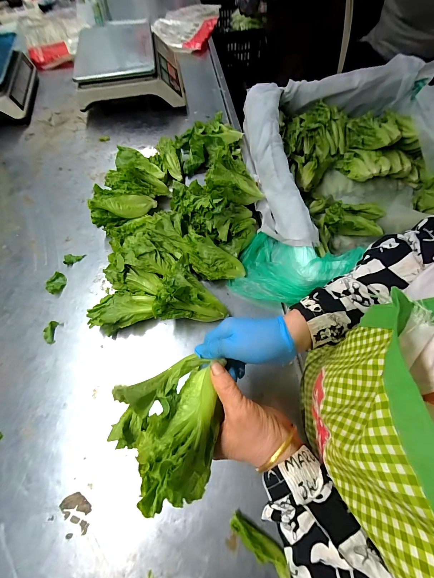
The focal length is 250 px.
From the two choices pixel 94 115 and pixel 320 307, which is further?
pixel 94 115

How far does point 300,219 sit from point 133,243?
12.42 inches

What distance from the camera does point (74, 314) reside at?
492 mm

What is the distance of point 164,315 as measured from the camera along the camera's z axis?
0.43 m

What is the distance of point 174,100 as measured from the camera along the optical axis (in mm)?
781

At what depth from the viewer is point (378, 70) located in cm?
62.5

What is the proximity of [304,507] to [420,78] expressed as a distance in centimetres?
88.2

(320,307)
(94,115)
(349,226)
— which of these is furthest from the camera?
(94,115)

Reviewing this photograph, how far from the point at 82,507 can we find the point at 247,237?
51.9 centimetres

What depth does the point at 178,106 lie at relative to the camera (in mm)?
794

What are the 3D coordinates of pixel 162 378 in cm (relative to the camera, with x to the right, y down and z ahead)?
(-6.4, 10.4, 29.2)

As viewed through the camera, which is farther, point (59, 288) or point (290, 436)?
point (59, 288)

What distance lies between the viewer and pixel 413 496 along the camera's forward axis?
0.440ft

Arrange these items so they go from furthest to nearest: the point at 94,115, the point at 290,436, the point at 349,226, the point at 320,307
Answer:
the point at 94,115
the point at 349,226
the point at 320,307
the point at 290,436

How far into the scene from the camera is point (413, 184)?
61.6cm

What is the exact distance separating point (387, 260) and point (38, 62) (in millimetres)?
1411

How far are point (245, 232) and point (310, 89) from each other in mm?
460

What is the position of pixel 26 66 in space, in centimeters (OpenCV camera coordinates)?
(-68.1, -79.3, 89.3)

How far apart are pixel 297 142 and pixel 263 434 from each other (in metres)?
0.65

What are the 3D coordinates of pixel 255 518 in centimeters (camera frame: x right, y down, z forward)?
(5.4, 31.8, 34.6)

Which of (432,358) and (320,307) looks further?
(320,307)

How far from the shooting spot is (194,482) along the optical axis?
0.23 meters

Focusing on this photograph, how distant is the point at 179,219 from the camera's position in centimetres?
49.2
